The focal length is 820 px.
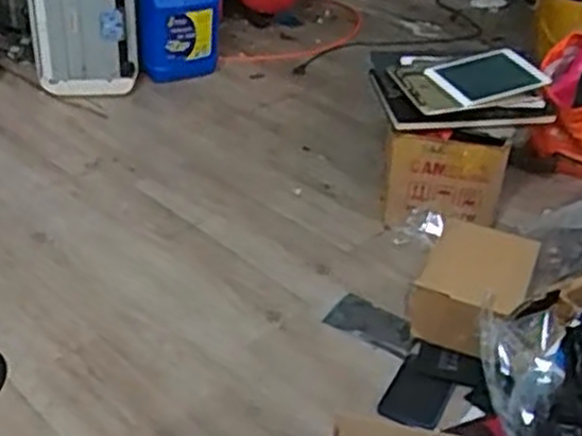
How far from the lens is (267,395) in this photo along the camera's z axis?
118.3 cm

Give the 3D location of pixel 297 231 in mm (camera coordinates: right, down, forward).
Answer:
(12, 25, 1532)

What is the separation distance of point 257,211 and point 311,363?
39.5 cm

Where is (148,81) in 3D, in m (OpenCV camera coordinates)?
(-0.362, -0.346, 2.054)

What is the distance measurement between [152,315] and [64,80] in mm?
838

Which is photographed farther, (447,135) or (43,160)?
(43,160)

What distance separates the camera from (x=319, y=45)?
222.7 cm

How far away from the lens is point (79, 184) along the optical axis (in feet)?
5.320

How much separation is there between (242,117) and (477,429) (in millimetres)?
1009

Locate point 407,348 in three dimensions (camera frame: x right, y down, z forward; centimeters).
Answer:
(17.6, 19.8, 126.6)

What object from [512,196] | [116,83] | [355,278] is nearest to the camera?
[355,278]

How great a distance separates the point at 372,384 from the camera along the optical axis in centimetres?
121.9

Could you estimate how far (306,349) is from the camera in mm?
1279

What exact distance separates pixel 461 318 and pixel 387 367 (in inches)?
5.19

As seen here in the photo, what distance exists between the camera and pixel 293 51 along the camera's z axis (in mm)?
2195

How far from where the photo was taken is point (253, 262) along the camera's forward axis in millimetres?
1436

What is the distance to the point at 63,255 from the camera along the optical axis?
1427 millimetres

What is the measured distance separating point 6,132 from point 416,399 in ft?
3.525

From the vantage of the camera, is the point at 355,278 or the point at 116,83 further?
the point at 116,83

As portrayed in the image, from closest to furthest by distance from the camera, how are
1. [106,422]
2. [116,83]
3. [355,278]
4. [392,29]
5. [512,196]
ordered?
[106,422], [355,278], [512,196], [116,83], [392,29]

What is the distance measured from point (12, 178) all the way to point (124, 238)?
1.106 ft

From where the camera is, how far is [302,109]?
1.918 metres

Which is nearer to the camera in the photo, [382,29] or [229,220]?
[229,220]
